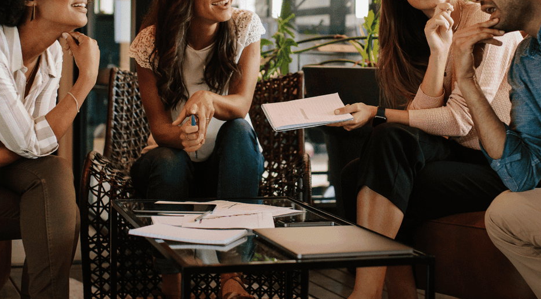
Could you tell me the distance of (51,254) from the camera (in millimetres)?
1879

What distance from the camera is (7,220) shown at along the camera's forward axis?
6.30 feet

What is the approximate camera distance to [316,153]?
14.9ft

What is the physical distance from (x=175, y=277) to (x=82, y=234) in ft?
1.04

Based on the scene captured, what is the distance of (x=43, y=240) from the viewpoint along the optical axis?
74.3 inches

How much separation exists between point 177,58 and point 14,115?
0.72 metres

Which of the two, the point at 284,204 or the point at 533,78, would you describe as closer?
the point at 533,78

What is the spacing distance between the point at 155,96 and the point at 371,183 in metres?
0.80

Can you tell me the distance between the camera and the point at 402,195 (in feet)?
6.70

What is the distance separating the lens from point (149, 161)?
232 cm

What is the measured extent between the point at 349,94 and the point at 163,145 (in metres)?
1.13

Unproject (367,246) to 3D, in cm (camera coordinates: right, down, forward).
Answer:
(17, 17, 142)

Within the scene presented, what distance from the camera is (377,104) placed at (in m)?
3.33

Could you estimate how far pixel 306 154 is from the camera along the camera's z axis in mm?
2564

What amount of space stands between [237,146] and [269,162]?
0.28 metres

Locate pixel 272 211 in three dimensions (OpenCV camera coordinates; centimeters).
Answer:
(1, 14, 184)

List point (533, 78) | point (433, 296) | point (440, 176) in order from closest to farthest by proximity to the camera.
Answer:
point (433, 296) < point (533, 78) < point (440, 176)

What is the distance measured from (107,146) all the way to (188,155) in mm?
381

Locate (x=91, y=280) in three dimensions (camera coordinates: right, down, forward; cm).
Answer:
(-53, 39, 240)

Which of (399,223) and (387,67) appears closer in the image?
(399,223)

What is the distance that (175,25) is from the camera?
251 centimetres

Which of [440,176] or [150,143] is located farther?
[150,143]

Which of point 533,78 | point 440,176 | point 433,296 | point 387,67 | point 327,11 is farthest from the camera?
point 327,11
